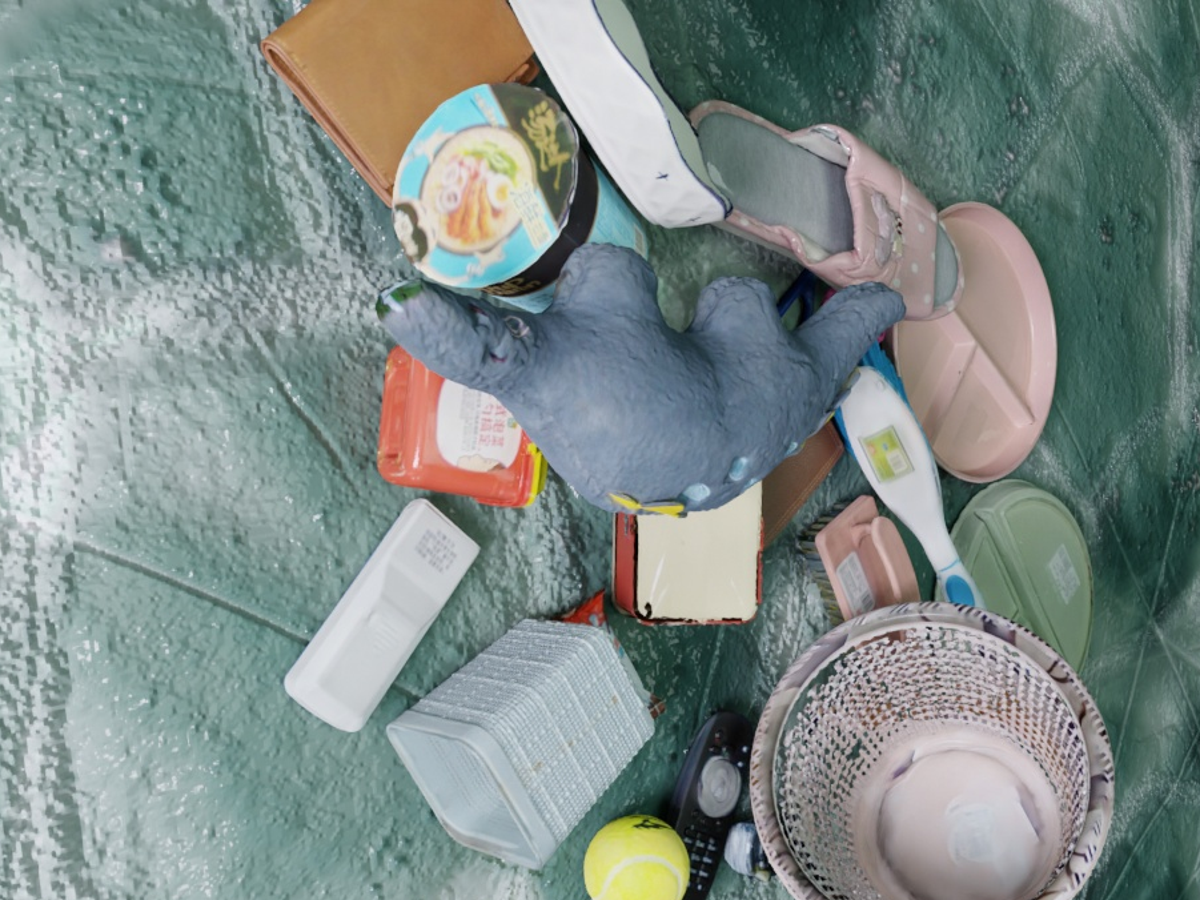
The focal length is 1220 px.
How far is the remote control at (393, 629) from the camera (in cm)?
66.0
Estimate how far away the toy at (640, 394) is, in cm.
64.1
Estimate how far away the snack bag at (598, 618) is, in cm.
76.0
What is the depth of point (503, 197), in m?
0.61
